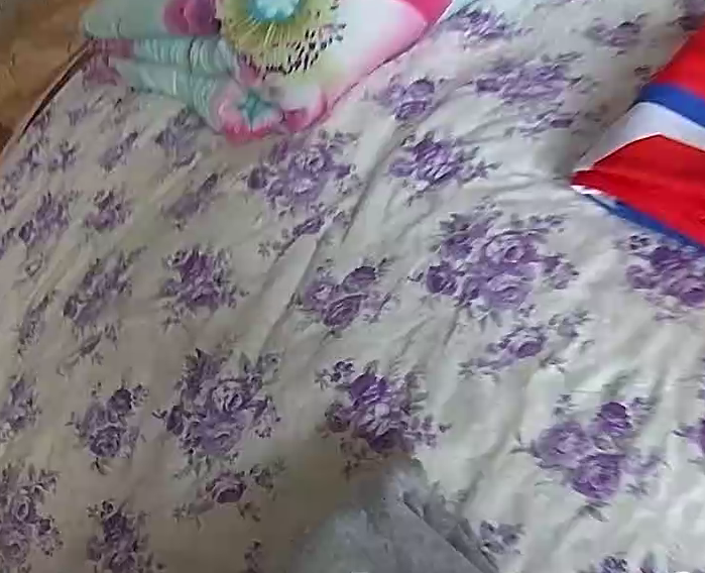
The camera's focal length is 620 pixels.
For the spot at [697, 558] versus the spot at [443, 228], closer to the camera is the spot at [697, 558].
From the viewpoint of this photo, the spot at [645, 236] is 29.6 cm away.
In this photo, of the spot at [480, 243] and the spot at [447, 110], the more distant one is the spot at [447, 110].
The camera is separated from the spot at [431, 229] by 34.4 cm.
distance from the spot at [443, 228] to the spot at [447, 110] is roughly 10.0 cm
